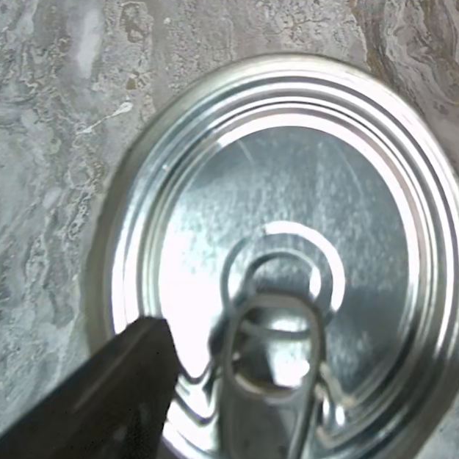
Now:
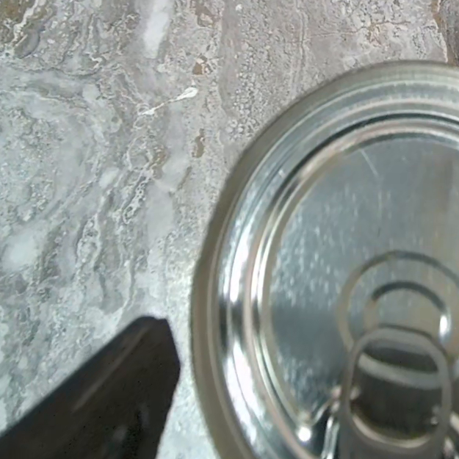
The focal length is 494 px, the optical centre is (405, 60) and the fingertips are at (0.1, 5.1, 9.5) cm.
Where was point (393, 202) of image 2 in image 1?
[266, 182]
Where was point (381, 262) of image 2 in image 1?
[257, 237]
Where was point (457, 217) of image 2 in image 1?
[322, 190]
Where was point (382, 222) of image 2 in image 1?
[257, 201]
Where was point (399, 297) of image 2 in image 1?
[274, 265]
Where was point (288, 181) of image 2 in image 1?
[172, 174]
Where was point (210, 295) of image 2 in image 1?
[105, 287]
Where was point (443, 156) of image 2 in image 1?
[308, 136]
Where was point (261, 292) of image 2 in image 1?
[151, 277]
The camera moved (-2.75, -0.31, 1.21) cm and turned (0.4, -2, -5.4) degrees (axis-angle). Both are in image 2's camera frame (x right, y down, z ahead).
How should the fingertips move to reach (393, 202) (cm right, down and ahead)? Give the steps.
In image 1: (266, 182)
Lens distortion: small
Corrected for the turn = (266, 182) rotated by (-0.4, 2, 5.4) degrees = (273, 172)
Parallax in x = 273 - 393 = -120 px
Pixels from centre = 273 - 405 = -132 px
Depth = (focal length · move right - pixels from centre · move ahead) / parallax = (494 · (-2.75) - (-132) · 1.21) / (-120) = (-1358.5 - (-159.72)) / (-120) = -1198.78 / (-120) = 10.0 cm
Right of the camera ≈ -0.2 cm
Down from the camera ≈ 2.7 cm
From the fingertips = (right, down, depth) - fingertips = (-0.2, 2.7, 10.0) - (0.1, 5.1, 9.5) = (-0.3, -2.4, 0.5) cm
Between the fingers? no
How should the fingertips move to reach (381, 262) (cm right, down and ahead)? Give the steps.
In image 1: (257, 237)
Lens distortion: small
Corrected for the turn = (257, 237) rotated by (-0.4, 2, 5.4) degrees = (259, 225)
Parallax in x = 259 - 381 = -122 px
Pixels from centre = 259 - 405 = -146 px
Depth = (focal length · move right - pixels from centre · move ahead) / parallax = (494 · (-2.75) - (-146) · 1.21) / (-122) = (-1358.5 - (-176.66)) / (-122) = -1181.84 / (-122) = 9.7 cm
Right of the camera ≈ -0.5 cm
Down from the camera ≈ 3.7 cm
From the fingertips = (right, down, depth) - fingertips = (-0.5, 3.7, 9.7) - (0.1, 5.1, 9.5) = (-0.6, -1.4, 0.2) cm
Between the fingers? maybe
